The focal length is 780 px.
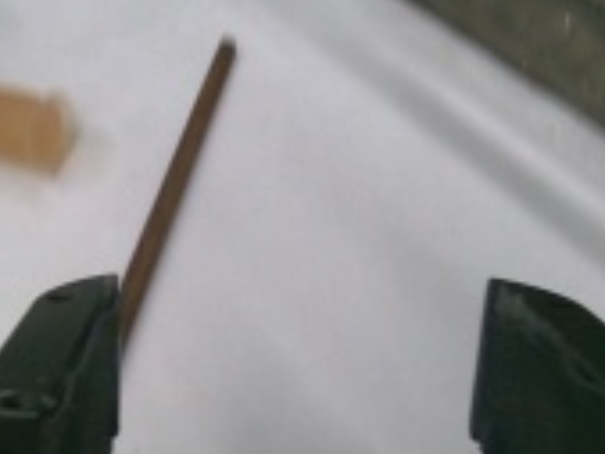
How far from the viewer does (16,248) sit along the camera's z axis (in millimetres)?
186

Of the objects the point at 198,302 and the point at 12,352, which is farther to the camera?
the point at 198,302

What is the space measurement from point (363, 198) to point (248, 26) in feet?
0.23

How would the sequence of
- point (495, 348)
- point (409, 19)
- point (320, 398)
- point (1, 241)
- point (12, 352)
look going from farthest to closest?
point (409, 19) → point (1, 241) → point (320, 398) → point (495, 348) → point (12, 352)

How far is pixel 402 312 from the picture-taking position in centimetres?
17.4

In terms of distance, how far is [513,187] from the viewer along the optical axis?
19.1 cm

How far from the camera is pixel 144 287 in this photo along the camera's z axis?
0.586ft

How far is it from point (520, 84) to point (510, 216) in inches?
1.63

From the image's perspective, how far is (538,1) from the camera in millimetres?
190

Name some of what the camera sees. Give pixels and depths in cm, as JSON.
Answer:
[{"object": "dark chopstick", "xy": [180, 184], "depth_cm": 19.5}]

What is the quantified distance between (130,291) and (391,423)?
2.61 inches

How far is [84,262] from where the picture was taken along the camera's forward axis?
183mm

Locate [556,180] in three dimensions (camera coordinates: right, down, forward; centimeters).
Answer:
(5.9, -1.1, 19.2)

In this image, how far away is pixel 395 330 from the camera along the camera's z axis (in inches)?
6.73

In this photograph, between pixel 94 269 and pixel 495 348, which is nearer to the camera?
pixel 495 348

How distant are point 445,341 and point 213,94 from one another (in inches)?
3.61

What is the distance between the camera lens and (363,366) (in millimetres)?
167

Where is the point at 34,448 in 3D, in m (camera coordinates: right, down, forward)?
(-0.024, 0.020, 0.066)
